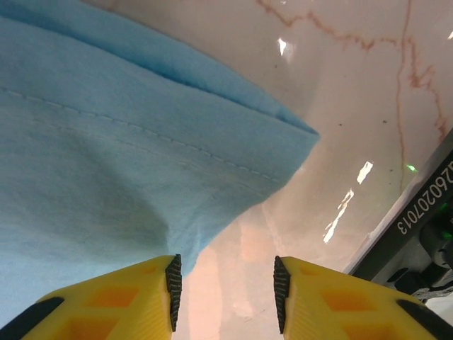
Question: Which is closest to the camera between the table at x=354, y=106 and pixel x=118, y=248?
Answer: The table at x=354, y=106.

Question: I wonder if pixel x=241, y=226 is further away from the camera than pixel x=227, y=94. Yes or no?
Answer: Yes.

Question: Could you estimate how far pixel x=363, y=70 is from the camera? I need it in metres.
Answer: About 0.067 metres.

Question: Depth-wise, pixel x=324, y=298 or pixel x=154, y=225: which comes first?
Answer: Pixel x=324, y=298.

